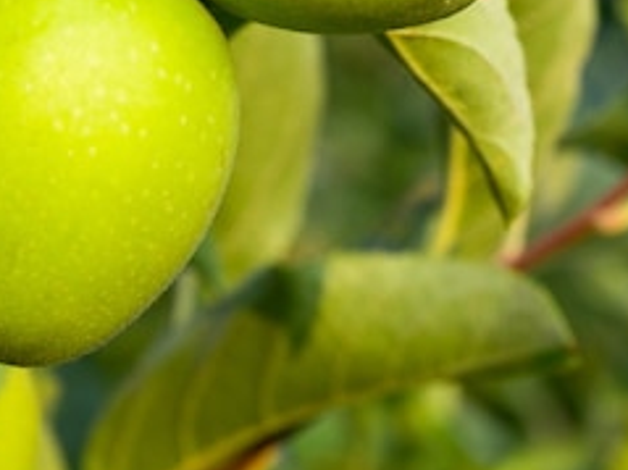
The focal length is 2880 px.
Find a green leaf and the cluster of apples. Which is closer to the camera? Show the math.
Green leaf: at (311, 363), depth ≈ 53.1 cm
Cluster of apples: at (119, 61), depth ≈ 38.8 cm
Comparison: 38.8 < 53.1
Closer: cluster of apples
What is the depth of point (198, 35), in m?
0.401
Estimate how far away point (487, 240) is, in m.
0.588
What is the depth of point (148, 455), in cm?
56.5
